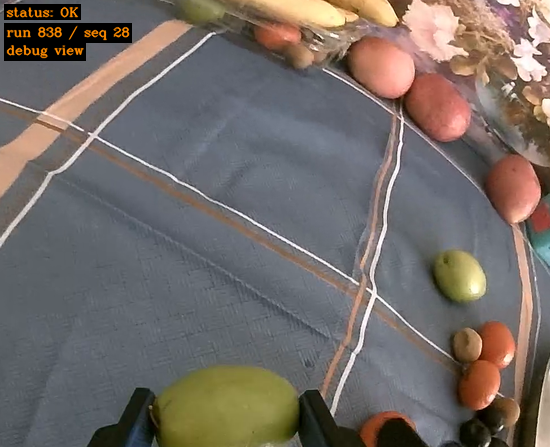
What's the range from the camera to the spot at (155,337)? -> 15.1 centimeters
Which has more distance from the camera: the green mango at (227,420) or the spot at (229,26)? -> the spot at (229,26)
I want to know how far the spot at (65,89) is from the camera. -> 20.6 centimeters
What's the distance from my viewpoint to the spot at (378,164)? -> 28.6 centimeters
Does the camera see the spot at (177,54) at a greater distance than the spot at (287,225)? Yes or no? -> yes
